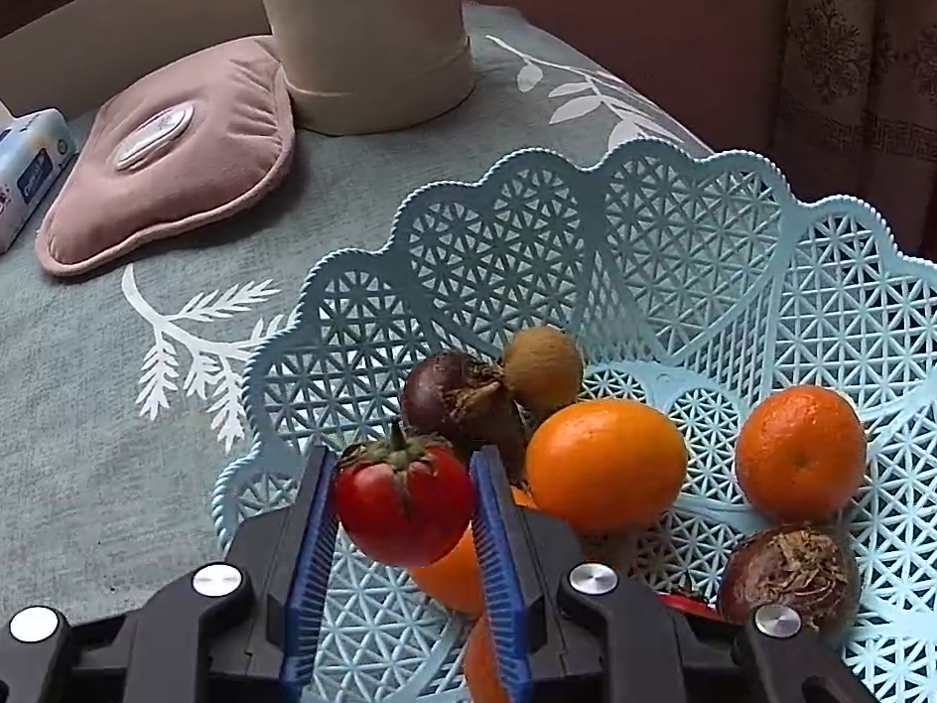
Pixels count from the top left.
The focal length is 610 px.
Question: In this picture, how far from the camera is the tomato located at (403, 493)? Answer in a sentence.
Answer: From the viewpoint of this photo, the tomato located at (403, 493) is 10.2 cm away.

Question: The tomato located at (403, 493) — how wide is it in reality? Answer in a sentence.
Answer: A grasp on the tomato located at (403, 493) requires a jaw opening of about 2.4 cm.

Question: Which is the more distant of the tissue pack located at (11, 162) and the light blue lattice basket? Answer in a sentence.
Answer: When the tissue pack located at (11, 162) and the light blue lattice basket are compared by camera distance, the farther is the tissue pack.

